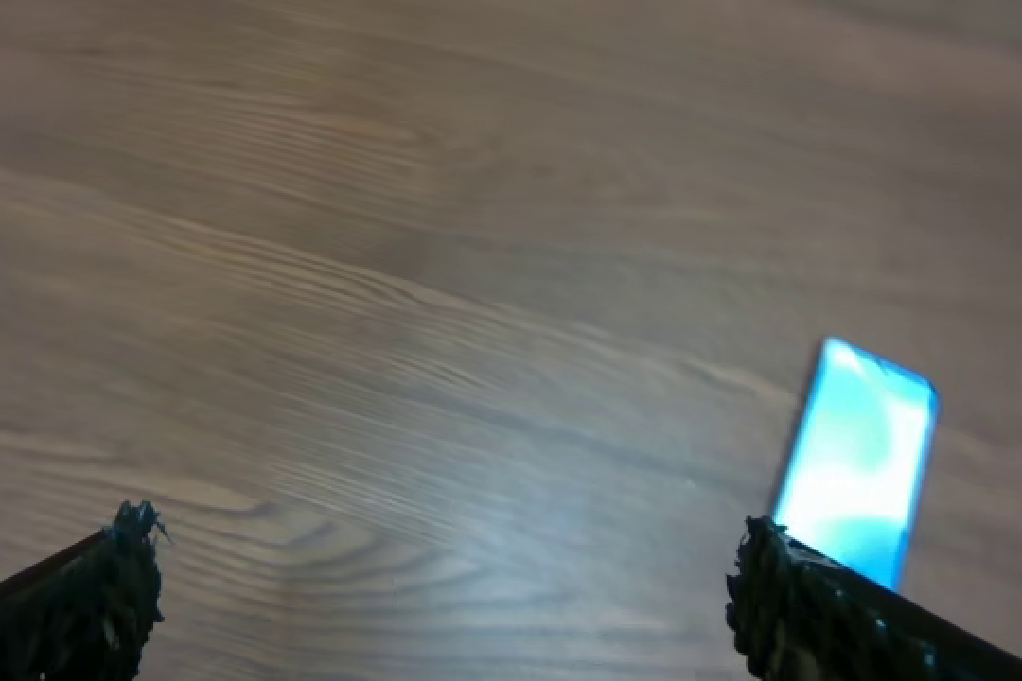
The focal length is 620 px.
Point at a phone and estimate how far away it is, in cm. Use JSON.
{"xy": [858, 460], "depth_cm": 37.9}
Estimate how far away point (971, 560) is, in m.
0.367
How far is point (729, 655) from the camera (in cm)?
34.0
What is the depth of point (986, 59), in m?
0.529
